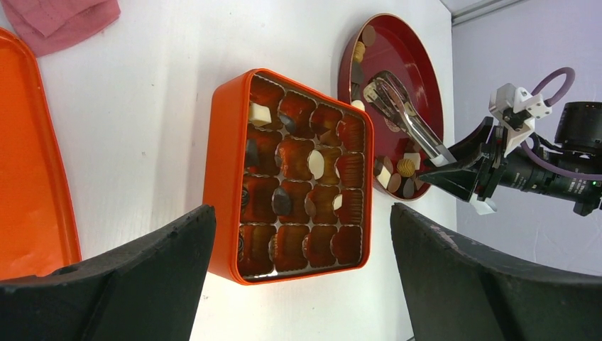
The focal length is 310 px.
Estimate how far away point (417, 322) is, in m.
0.114
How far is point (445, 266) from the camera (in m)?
0.090
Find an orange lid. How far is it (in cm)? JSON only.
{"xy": [38, 232], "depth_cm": 19.7}
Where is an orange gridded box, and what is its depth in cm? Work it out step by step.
Position in the image: (272, 248)
Endpoints: (284, 279), (292, 81)
Apparent span = sqrt((292 - 284)**2 + (279 - 81)**2) = 198 px
True span ~ 18.4 cm
Distance = focal length * true span / apparent span = 310 * 18.4 / 198 = 28.8 cm
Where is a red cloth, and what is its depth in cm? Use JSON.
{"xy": [55, 24], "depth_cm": 20.4}
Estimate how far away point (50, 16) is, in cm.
20.1
